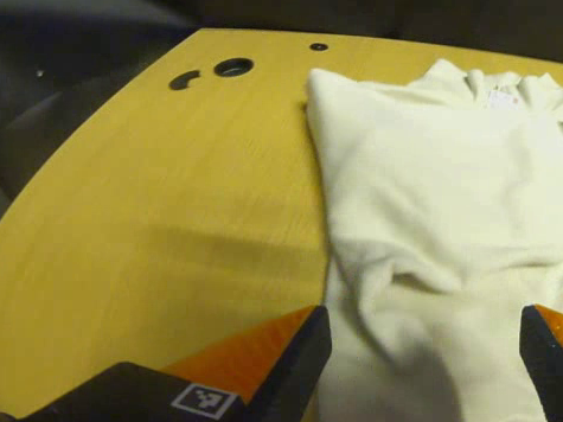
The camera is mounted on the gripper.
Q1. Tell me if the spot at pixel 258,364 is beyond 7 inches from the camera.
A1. No.

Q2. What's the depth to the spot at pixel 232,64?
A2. 17.7 inches.

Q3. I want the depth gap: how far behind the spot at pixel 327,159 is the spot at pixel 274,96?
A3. 4.9 inches.

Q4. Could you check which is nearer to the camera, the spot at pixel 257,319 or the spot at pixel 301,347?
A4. The spot at pixel 301,347.

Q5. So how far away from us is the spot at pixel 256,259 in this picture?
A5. 10.1 inches.

